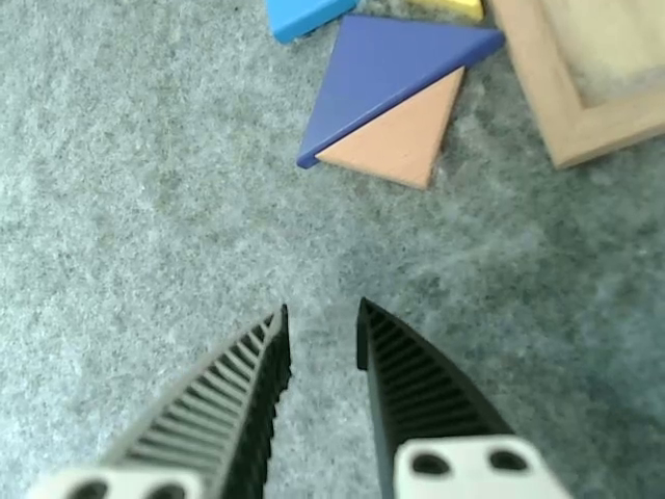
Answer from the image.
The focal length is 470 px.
- I need to know which of the spot at pixel (457, 478) and the spot at pixel (17, 131) is farther from the camera. Tell me briefly.
- My answer is the spot at pixel (17, 131).
- I need to know which of the spot at pixel (9, 70) and the spot at pixel (655, 190) is farther from the camera. Tell me briefly.
- My answer is the spot at pixel (9, 70).
- I need to know which of the spot at pixel (604, 274) and the spot at pixel (230, 476) is farther from the camera. Tell me briefly.
- My answer is the spot at pixel (604, 274).
- For this image, determine the depth of the spot at pixel (62, 251). Tell me briefly.
- 20.2 cm.
- Checking: how far is the spot at pixel (655, 190) from the spot at pixel (62, 251)? Tell me briefly.
- Just about 21.3 cm.
- For the log: distance between the spot at pixel (230, 476) and the spot at pixel (604, 274)? Tell me briefly.
- Somewhere around 9.9 cm.
